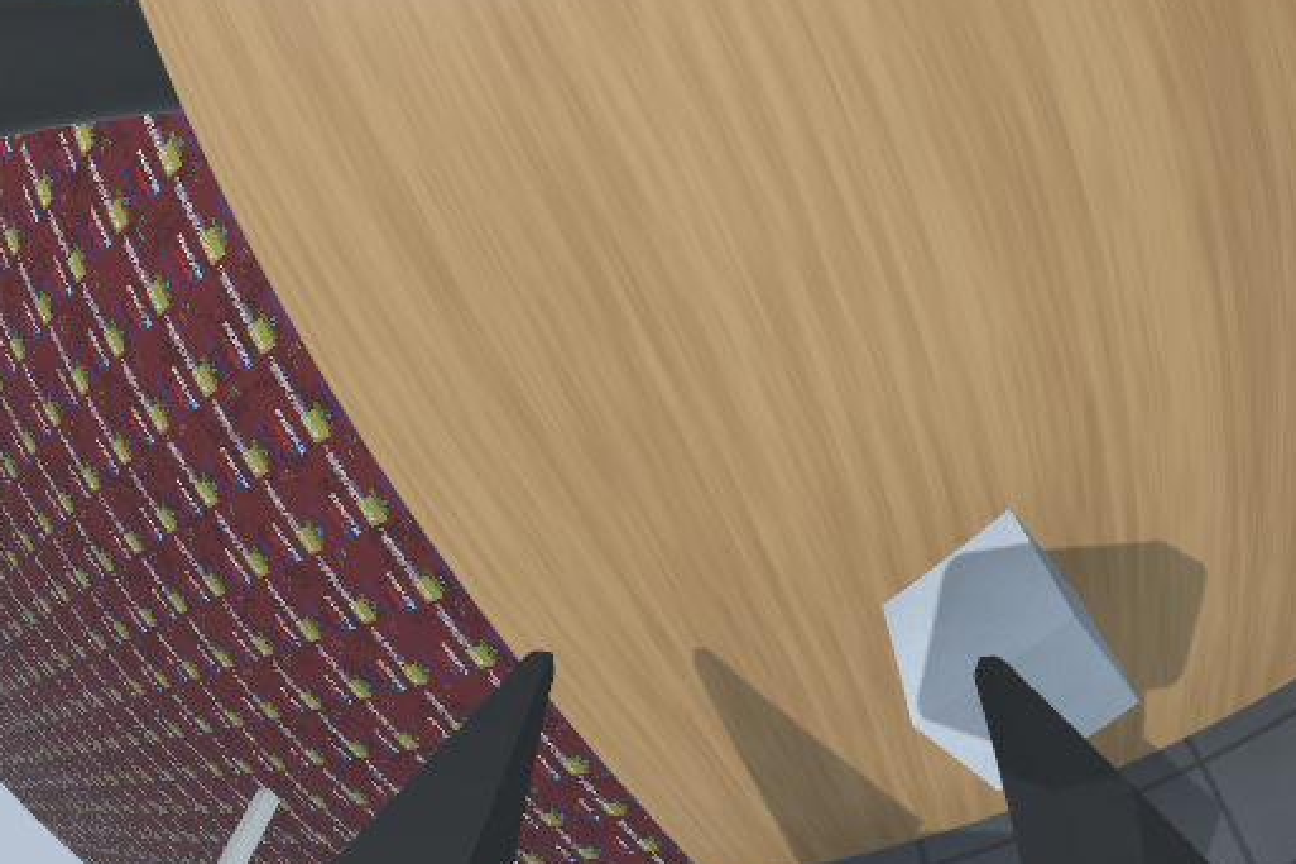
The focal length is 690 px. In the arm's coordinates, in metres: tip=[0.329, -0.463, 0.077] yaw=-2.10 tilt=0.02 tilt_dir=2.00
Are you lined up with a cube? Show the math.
Cube: pixel (1004, 620)
Going straight down, the gripper lands at: (762, 538)
Offset right in the picture ≈ 0.044 m
Offset up in the picture ≈ 0.000 m
Picture right, in the arm's axes = (cos(yaw), sin(yaw)) = (cos(-2.10), sin(-2.10)) = (-0.505, -0.863)
Picture up, in the arm's axes = (-sin(yaw), cos(yaw)) = (0.863, -0.505)
Move = offset right × picture right + offset up × picture up = 0.044 × (-0.505, -0.863) + 0.000 × (0.863, -0.505) = (-0.022, -0.038) m
New position = tip + move = (0.329, -0.463) + (-0.022, -0.038) = (0.307, -0.501) m
Length of the move = √((-0.022)² + (-0.038)²) = 0.044 m
Lined up (within 0.02 m)? 0.044 ≥ 0.02, so no
